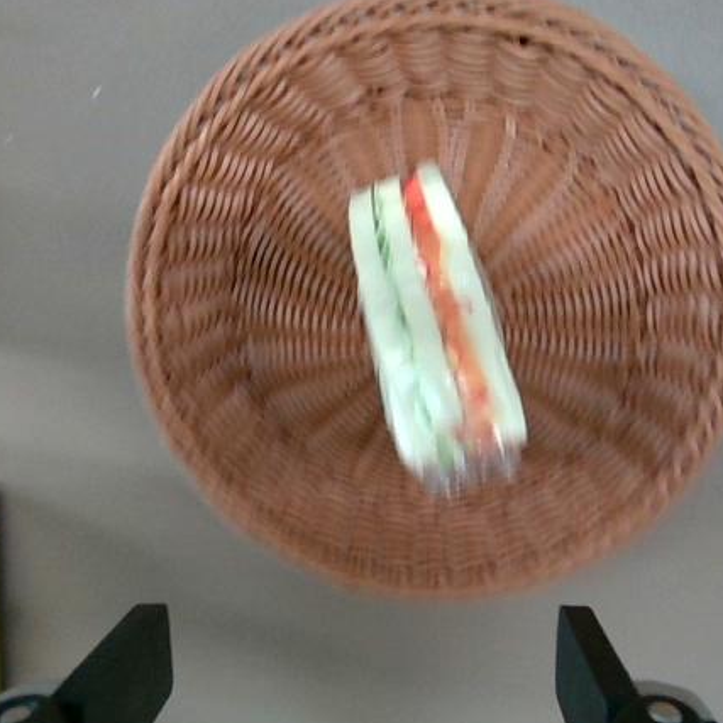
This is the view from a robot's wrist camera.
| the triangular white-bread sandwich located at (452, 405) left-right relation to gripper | Right |
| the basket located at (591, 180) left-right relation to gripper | Right |
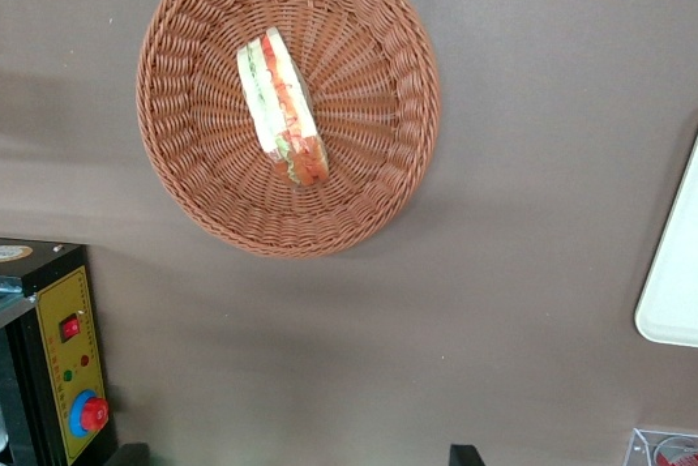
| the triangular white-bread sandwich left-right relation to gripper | Left |
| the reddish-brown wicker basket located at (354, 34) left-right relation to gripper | Right |
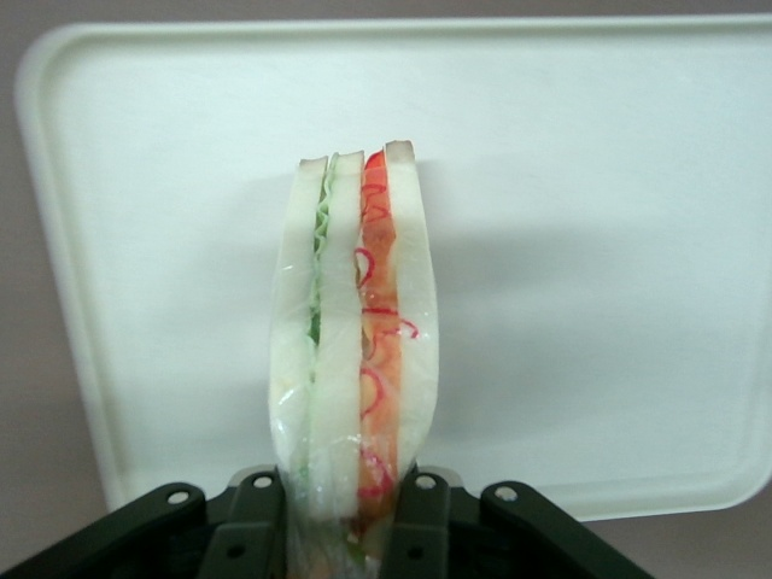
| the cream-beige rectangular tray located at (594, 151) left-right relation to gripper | Right |
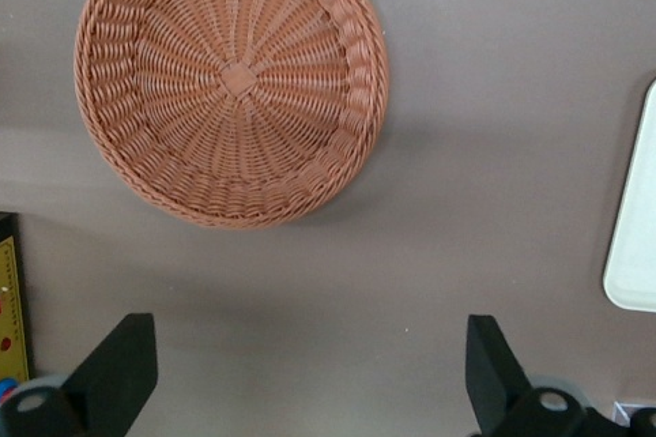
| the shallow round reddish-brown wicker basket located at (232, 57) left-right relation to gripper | Left |
